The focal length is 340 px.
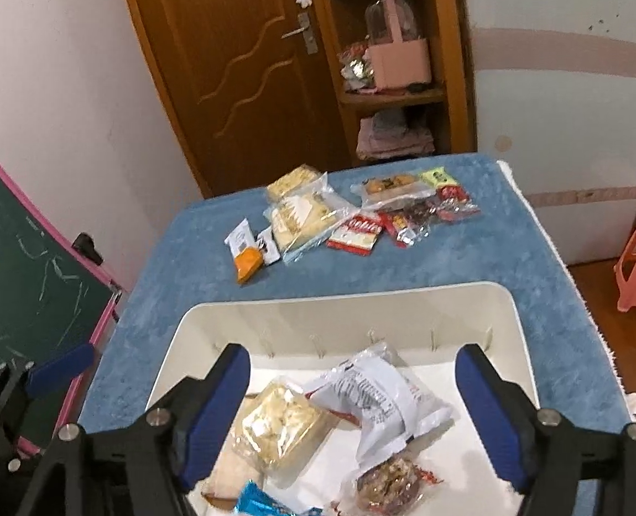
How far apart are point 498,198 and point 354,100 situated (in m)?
0.610

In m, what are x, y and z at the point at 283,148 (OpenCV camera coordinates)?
(-0.176, -0.534, 1.600)

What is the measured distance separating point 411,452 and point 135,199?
142.0 centimetres

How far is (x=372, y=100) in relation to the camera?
2.906ft

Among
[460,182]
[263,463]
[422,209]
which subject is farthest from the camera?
[460,182]

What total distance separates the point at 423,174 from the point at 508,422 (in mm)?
528

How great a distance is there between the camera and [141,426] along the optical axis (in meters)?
0.072

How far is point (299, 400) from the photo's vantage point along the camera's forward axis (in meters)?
0.288

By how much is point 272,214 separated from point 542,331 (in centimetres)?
42.8

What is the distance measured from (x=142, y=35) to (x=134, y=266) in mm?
1099

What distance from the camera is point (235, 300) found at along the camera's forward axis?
18.05 inches

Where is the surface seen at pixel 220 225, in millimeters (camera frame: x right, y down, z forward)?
(-186, -62, 622)

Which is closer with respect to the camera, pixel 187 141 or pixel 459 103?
pixel 459 103

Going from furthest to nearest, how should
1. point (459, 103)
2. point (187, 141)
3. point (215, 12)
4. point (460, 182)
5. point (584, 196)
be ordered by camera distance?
point (187, 141) > point (215, 12) > point (584, 196) > point (459, 103) > point (460, 182)

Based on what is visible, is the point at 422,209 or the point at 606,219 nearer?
the point at 422,209

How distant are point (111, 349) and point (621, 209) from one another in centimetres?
153.9

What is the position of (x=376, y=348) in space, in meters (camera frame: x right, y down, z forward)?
(0.057, 0.089, 0.319)

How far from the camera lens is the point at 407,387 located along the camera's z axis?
0.261m

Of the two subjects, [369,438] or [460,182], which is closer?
[369,438]

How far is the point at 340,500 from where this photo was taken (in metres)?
0.235

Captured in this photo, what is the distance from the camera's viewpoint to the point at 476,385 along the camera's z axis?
0.305 feet

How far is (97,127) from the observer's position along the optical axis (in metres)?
1.059

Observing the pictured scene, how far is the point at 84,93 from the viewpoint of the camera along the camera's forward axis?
3.169ft
